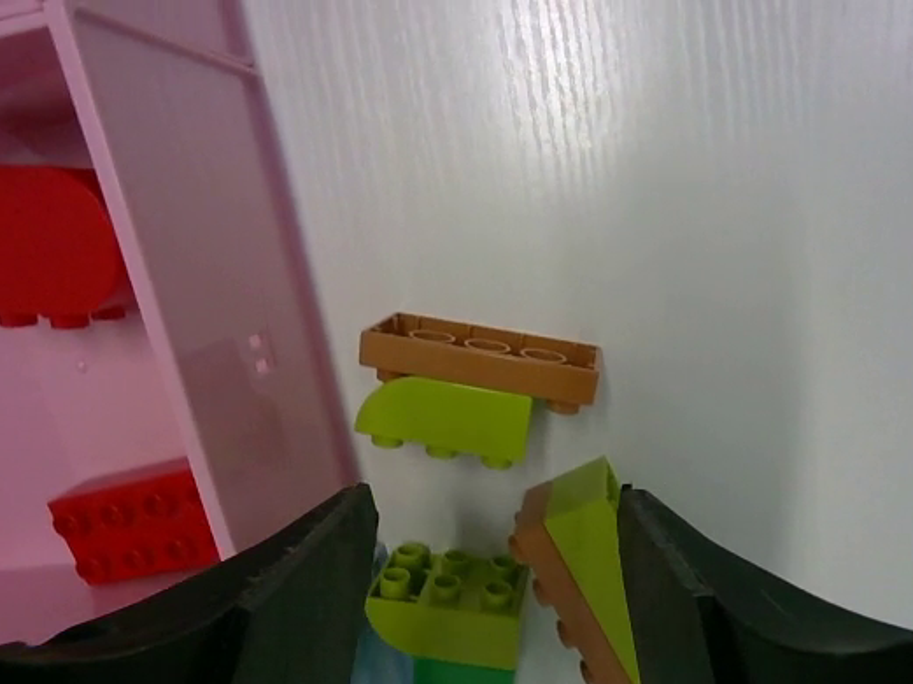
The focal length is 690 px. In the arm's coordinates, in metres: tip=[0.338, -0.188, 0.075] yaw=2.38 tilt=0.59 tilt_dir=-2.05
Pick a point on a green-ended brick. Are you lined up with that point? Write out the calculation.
Green-ended brick: at (454, 420)
Spot straight below the gripper: (526, 446)
Error right in the picture ~ -0.020 m
Error up in the picture ~ 0.007 m
Picture right, in the arm's axes = (cos(yaw), sin(yaw)) = (cos(2.38), sin(2.38)) = (-0.724, 0.690)
Picture up, in the arm's axes = (-sin(yaw), cos(yaw)) = (-0.690, -0.724)
Move = error right * picture right + error up * picture up = -0.020 * (-0.724, 0.690) + 0.007 * (-0.690, -0.724) = (0.010, -0.019) m
Goal = tip + move = (0.338, -0.188) + (0.010, -0.019) = (0.348, -0.207) m
Length of the move = sqrt(0.010**2 + (-0.019)**2) = 0.021 m
Lined up (within 0.02 m)? 0.021 >= 0.02, so no
